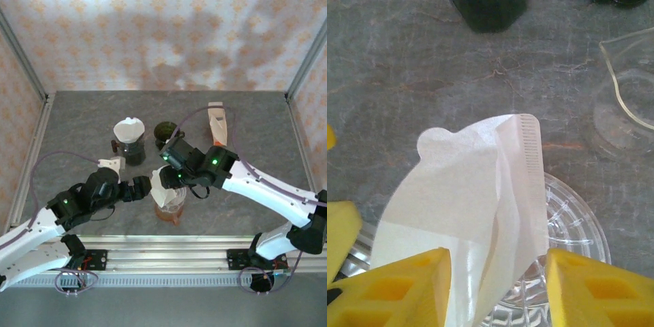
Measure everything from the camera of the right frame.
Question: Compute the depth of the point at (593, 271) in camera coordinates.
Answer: 7.2 centimeters

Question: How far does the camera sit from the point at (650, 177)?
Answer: 27.3 centimeters

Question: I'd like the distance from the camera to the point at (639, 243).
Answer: 27.4 centimeters

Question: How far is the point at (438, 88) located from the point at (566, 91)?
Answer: 15.6 centimeters

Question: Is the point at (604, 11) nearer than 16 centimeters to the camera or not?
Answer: No

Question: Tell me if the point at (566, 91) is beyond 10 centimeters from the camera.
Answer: Yes

